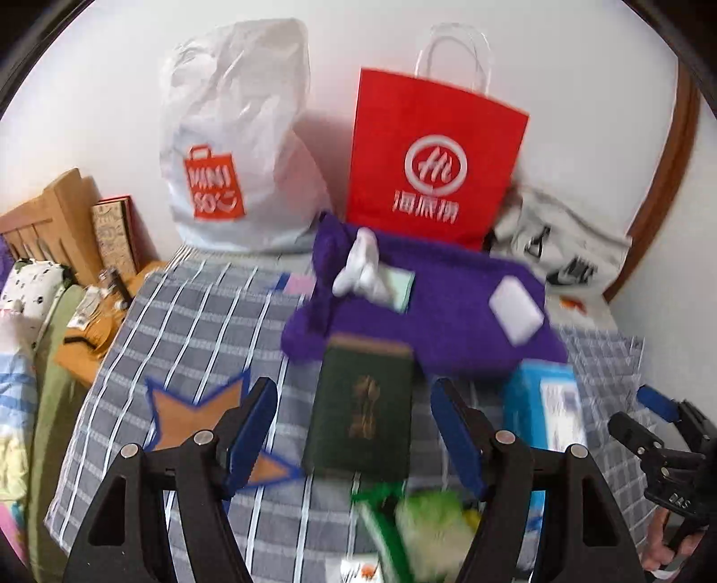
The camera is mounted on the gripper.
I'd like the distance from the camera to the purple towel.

36.3 centimeters

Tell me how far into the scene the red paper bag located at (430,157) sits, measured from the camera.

30.8 centimeters

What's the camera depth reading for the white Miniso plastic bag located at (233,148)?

23.7 centimeters

